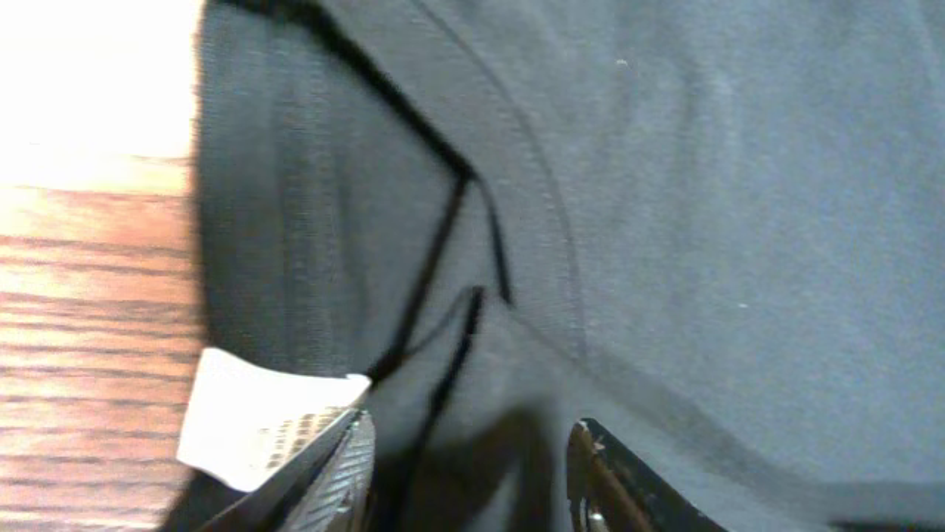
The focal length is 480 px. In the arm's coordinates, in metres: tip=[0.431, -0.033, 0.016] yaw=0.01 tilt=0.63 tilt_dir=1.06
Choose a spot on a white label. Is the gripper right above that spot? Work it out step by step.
White label: at (260, 411)
Spot straight below the gripper: (441, 415)
Gap right in the image: about -0.040 m
Gap up in the image: about 0.003 m
Image right, in the arm's axes = (cos(yaw), sin(yaw)) = (cos(0.01), sin(0.01)) = (1.000, 0.010)
Image up, in the arm's axes = (-sin(yaw), cos(yaw)) = (-0.010, 1.000)
Move = gap right * image right + gap up * image up = -0.040 * (1.000, 0.010) + 0.003 * (-0.010, 1.000) = (-0.040, 0.003) m
Target = tip + move = (0.431, -0.033) + (-0.040, 0.003) = (0.391, -0.030) m
Length of the move = sqrt((-0.040)^2 + 0.003^2) = 0.040 m
Lined up (within 0.02 m)? 0.040 >= 0.02, so no
